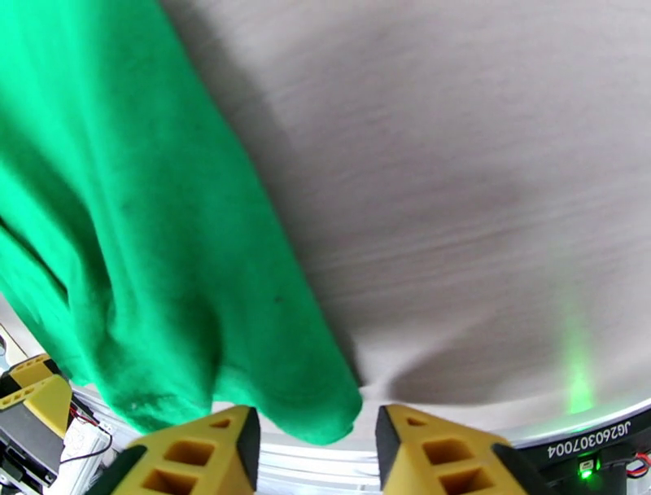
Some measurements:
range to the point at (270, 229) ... 6.4cm.
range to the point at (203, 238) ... 6.7cm.
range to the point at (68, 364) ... 16.7cm.
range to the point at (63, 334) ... 14.3cm.
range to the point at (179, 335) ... 8.0cm.
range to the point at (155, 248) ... 6.7cm.
